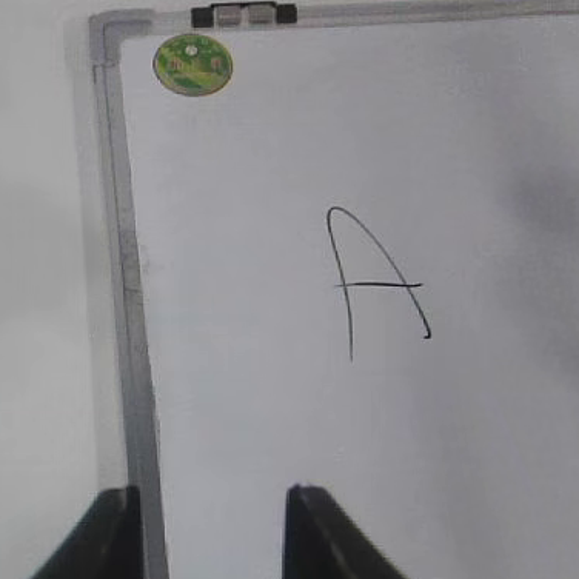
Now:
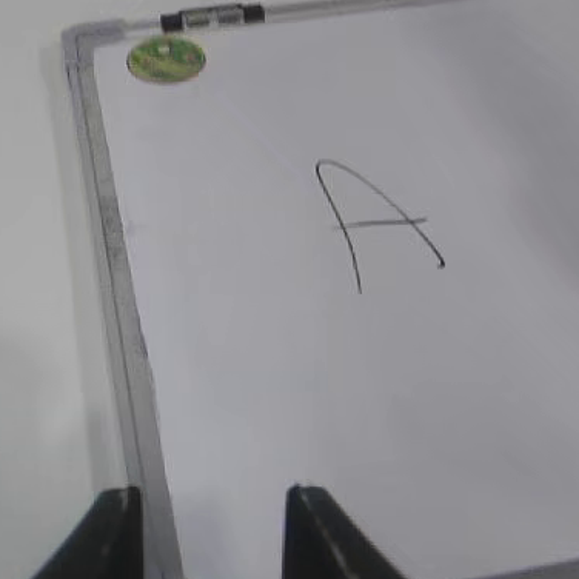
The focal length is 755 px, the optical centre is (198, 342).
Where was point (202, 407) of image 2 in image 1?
[200, 463]
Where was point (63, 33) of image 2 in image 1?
[92, 19]
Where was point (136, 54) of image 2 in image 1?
[163, 54]
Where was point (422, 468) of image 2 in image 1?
[380, 538]
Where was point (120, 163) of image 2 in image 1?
[142, 191]
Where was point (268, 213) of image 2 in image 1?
[276, 262]
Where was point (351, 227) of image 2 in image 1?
[352, 286]
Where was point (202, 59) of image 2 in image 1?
[229, 67]
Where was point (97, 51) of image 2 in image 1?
[124, 45]
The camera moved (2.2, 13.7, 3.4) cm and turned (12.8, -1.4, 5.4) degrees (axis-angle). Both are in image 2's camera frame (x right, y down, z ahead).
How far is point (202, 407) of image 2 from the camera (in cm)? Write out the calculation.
In image 1: (200, 463)
Lens distortion: small
Without the rotation = (200, 463) rotated by (-12.8, 1.4, -5.4) degrees = (240, 644)
Disparity in y = 644 - 407 = 237 px
Pixels from centre = 644 - 342 = 302 px
Depth = (focal length * move down - pixels from centre * move ahead) / disparity = (755 * 13.7 - 302 * 3.4) / 237 = (10343.5 - 1026.8) / 237 = 9316.7 / 237 = 39.3 cm
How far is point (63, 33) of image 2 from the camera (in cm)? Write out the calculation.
In image 1: (92, 19)
Lens distortion: small
Without the rotation = (92, 19) rotated by (-12.8, 1.4, -5.4) degrees = (97, 214)
Disparity in y = 214 - 33 = 181 px
Pixels from centre = 214 - 342 = -128 px
Depth = (focal length * move down - pixels from centre * move ahead) / disparity = (755 * 13.7 - (-128) * 3.4) / 181 = (10343.5 - (-435.2)) / 181 = 10778.7 / 181 = 59.6 cm
